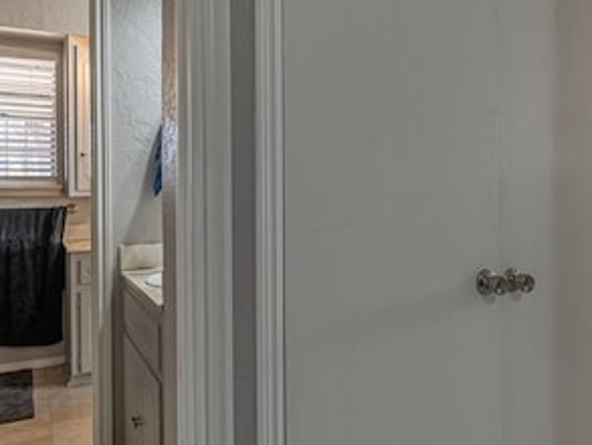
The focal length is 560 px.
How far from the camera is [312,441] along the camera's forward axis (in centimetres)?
127

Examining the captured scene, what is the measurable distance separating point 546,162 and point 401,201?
21.1 inches

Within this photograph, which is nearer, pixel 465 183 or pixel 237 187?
pixel 237 187

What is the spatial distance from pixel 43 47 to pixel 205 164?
3252 mm

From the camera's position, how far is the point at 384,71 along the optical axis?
1.28 meters

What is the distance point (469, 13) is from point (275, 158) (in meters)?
0.66

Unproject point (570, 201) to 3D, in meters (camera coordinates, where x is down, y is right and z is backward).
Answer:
(-0.06, 0.83, -1.59)

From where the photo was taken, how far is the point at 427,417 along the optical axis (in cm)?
139

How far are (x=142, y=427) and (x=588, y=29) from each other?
199 centimetres

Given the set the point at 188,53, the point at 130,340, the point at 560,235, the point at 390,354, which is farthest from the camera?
the point at 130,340

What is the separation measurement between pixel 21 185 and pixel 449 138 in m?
3.30

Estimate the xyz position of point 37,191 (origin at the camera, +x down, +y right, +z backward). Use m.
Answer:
(-0.22, -1.65, -3.92)

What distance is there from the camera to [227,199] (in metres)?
1.17

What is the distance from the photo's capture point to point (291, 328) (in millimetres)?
1234

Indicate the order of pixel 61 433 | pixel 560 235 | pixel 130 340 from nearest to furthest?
pixel 560 235 → pixel 130 340 → pixel 61 433

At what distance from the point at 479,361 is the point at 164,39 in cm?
116

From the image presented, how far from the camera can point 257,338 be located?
1214 millimetres

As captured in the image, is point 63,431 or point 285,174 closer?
point 285,174

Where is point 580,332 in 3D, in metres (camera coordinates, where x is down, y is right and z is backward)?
(0.33, 0.87, -1.64)

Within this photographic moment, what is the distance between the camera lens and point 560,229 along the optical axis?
158 centimetres

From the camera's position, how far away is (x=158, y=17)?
8.20 ft

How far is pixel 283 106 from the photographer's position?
3.91 feet

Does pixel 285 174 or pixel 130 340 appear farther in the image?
pixel 130 340
